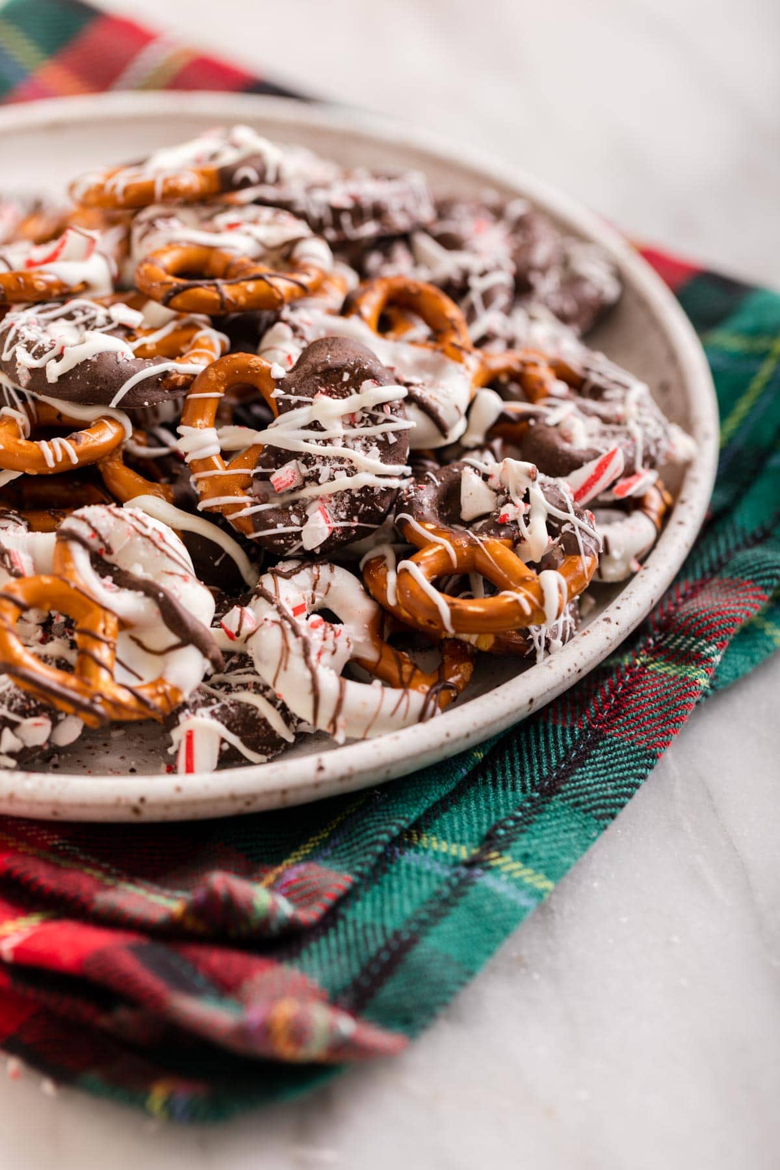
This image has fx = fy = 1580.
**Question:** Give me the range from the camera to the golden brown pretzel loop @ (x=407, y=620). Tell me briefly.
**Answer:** 325 mm.

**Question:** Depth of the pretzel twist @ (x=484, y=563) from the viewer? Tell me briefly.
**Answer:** Estimated at 324 mm.

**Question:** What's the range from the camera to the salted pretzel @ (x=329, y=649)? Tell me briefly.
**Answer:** Somewhere near 321 mm.

